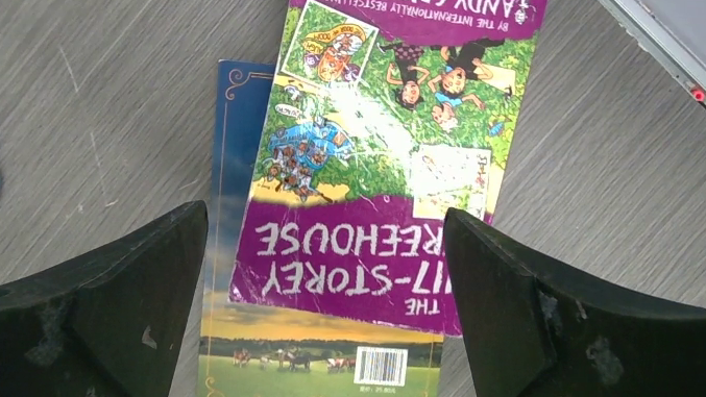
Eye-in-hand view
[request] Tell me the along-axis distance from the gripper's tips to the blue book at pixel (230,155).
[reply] 3.4 inches
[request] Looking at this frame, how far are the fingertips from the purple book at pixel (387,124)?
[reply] 3.7 inches
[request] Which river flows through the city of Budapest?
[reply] The Danube flows through Budapest.
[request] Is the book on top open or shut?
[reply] It is shut.
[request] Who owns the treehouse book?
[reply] Can't tell from the photo.
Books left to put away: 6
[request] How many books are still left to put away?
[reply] 6 books.
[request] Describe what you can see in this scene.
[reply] Two books lie on a grey, wood-grained surface, with a colourful purple and green one resting partly over a blue one. The top book appears upside down from this view. Two dark gripper fingers reach in from the left and right edges.
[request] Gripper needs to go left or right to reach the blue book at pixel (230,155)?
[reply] left
